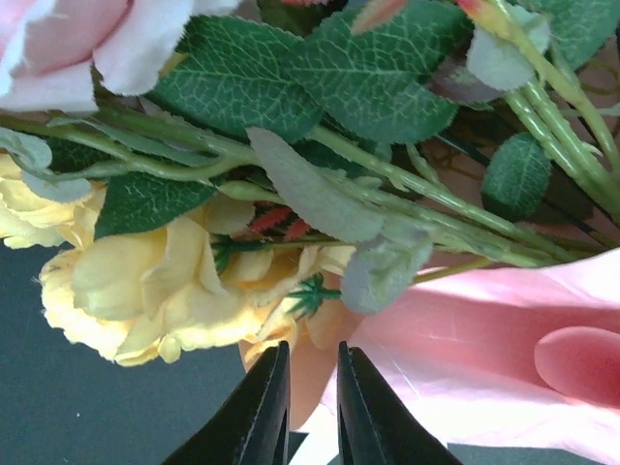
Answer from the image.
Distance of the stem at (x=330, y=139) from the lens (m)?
0.102 meters
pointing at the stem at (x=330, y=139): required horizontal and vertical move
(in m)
0.004 meters to the right; 0.050 meters up
